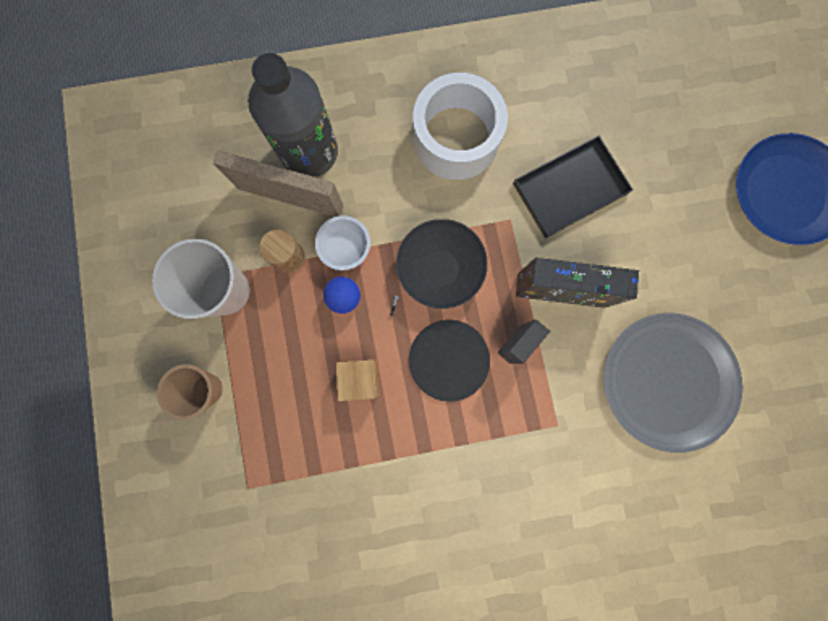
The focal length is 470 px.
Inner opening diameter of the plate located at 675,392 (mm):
143
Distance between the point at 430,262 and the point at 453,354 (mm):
106
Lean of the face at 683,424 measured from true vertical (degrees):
88
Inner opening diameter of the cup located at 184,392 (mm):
47
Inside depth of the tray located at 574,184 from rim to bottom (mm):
10
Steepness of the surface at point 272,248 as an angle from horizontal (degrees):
0
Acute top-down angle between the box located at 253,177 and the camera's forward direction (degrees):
74
